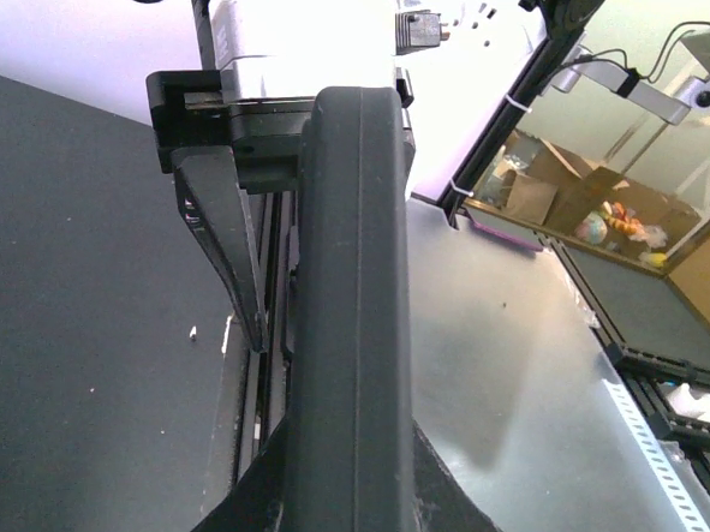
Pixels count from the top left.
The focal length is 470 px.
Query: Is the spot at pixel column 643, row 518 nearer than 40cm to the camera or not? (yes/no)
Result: no
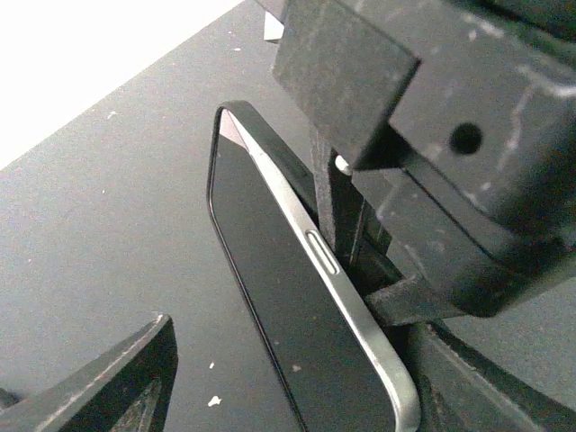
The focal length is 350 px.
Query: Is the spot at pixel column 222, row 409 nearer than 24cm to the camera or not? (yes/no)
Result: yes
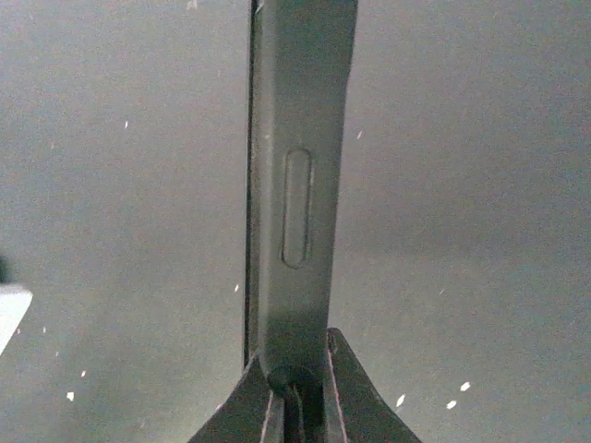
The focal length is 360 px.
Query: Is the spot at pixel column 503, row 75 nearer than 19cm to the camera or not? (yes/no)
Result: no
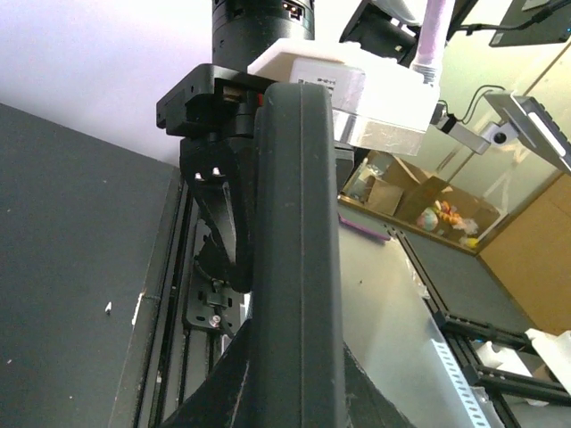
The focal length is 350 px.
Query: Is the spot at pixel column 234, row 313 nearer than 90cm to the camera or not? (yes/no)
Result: yes
